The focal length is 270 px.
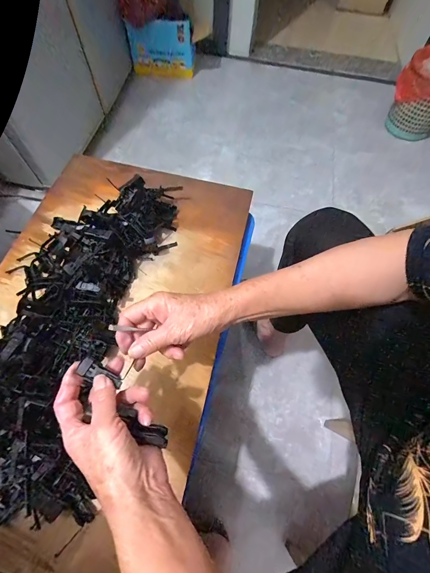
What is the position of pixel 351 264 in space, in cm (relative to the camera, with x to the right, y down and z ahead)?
(15.2, -2.5, 30.2)

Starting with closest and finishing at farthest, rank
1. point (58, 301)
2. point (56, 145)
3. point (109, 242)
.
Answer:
point (58, 301) < point (109, 242) < point (56, 145)

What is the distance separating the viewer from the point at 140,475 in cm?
22.2

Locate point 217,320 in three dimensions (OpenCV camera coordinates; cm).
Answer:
(0.3, 3.7, 29.4)

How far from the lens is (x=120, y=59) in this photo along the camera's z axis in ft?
3.674

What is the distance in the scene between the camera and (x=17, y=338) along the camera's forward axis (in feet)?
1.167

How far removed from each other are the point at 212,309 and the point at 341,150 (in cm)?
104.3

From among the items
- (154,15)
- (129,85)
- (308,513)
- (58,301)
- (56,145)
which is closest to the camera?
(58,301)

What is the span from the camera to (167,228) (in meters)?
0.508

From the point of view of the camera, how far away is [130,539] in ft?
0.661

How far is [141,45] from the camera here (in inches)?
43.27

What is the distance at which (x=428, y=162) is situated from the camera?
1185 mm

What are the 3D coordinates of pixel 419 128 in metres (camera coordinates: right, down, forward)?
(0.784, -0.606, 1.042)

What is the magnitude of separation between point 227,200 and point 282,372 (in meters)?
0.449

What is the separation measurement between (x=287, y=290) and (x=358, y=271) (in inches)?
3.17

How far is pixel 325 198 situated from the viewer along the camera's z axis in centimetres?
99.4

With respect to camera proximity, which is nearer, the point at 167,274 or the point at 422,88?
the point at 167,274

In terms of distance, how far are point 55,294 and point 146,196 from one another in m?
0.229

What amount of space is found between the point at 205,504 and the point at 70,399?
50.0cm

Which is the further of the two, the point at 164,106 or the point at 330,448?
the point at 164,106

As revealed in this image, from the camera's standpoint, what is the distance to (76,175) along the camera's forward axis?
0.563 metres

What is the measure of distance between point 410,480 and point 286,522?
48.3 centimetres

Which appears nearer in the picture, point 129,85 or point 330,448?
point 330,448
